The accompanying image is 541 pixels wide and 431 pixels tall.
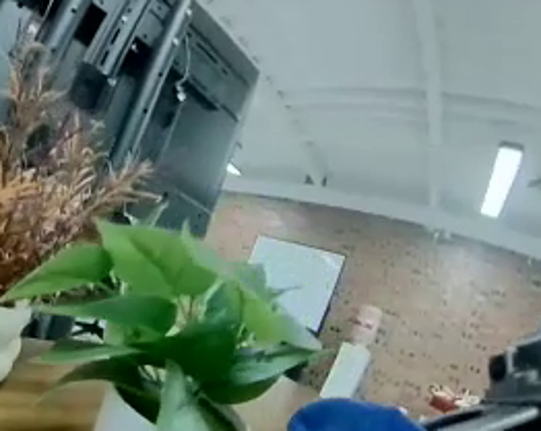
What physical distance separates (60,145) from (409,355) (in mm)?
3607

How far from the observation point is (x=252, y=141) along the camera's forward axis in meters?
3.708

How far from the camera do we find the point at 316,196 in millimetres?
3958

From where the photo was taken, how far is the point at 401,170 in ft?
11.441

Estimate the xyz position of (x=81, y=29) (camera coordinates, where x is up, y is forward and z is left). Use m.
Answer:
(0.402, 0.538, 0.336)

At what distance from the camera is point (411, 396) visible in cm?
293.2

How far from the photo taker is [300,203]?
4.014 m

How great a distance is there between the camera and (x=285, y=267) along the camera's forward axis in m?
3.477

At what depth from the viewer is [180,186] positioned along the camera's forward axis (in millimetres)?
836

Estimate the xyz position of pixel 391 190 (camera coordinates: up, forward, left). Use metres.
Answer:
(0.310, 3.895, -1.396)

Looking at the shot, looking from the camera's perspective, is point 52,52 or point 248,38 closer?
point 52,52

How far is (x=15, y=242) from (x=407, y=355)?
3.614 m

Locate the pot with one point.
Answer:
(114,423)

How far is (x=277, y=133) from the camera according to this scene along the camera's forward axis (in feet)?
11.298

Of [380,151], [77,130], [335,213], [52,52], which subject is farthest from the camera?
[335,213]

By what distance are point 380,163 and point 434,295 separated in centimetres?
143.5

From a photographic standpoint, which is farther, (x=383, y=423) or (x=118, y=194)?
(x=118, y=194)

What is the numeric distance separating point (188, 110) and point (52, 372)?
2.488 ft
